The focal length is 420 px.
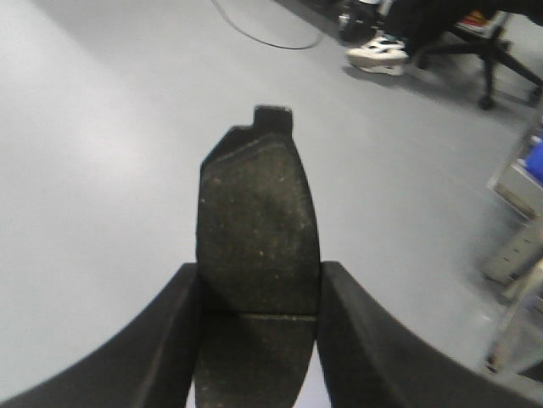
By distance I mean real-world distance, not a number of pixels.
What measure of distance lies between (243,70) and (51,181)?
94.1 cm

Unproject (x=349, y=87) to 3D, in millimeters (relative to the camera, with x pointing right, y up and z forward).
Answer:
(397, 443, 1918)

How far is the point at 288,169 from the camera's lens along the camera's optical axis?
4.37 inches

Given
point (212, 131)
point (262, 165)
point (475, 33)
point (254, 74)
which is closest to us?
point (262, 165)

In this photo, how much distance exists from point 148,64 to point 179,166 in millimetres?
593

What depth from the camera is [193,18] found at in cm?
207.2

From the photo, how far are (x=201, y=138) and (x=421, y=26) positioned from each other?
108.6 centimetres

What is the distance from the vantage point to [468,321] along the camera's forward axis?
124.1 centimetres

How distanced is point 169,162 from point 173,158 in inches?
0.96

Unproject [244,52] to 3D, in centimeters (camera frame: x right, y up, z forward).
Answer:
(-8.2, 61.8, 195.6)

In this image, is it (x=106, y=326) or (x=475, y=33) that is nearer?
(x=106, y=326)

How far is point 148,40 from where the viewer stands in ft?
6.174

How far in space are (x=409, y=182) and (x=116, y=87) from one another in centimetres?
117.8

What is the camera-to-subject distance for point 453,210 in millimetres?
1521

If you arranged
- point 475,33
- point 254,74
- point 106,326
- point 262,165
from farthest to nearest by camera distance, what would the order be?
point 475,33 > point 254,74 > point 106,326 > point 262,165

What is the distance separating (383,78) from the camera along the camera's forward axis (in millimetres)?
2019

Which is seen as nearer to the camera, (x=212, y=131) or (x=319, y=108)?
(x=212, y=131)

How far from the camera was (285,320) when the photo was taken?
117 mm

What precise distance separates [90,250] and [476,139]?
1.601 m

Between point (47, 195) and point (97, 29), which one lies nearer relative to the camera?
point (47, 195)

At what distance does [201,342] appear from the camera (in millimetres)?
120

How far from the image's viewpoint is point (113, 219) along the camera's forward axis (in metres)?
1.247

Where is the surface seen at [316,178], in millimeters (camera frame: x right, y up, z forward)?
(197, 22, 1509)
